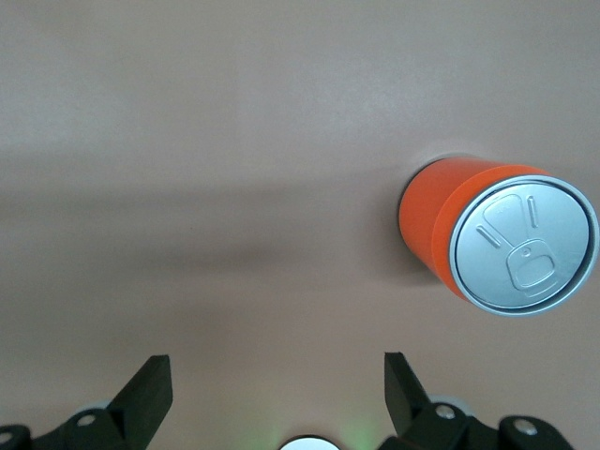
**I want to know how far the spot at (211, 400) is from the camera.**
Approx. 0.69 metres.

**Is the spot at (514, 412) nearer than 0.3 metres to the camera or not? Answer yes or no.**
No.

